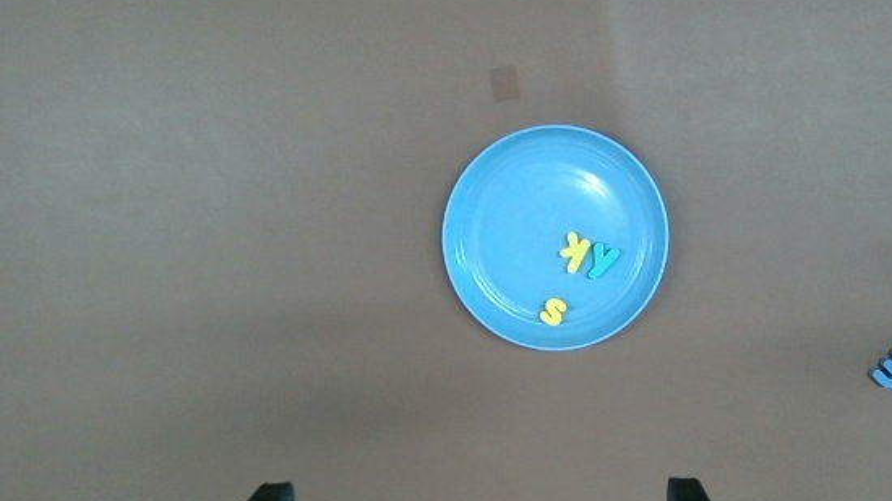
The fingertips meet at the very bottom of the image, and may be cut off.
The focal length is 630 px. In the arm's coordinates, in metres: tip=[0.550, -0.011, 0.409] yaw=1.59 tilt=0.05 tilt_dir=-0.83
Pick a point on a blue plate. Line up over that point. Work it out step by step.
Blue plate: pixel (542, 184)
Where the gripper would land: (529, 270)
Gap right in the image ≈ 0.012 m
Gap up in the image ≈ 0.078 m
Image right, in the arm's axes = (cos(yaw), sin(yaw)) = (cos(1.59), sin(1.59)) = (-0.019, 1.000)
Image up, in the arm's axes = (-sin(yaw), cos(yaw)) = (-1.000, -0.019)
Move = gap right · image right + gap up · image up = 0.012 · (-0.019, 1.000) + 0.078 · (-1.000, -0.019) = (-0.078, 0.011) m
New position = tip + move = (0.550, -0.011) + (-0.078, 0.011) = (0.472, 0.000) m
Distance to move = √((-0.078)² + 0.011²) = 0.079 m
Lined up already (within 0.02 m)? 0.079 ≥ 0.02, so no
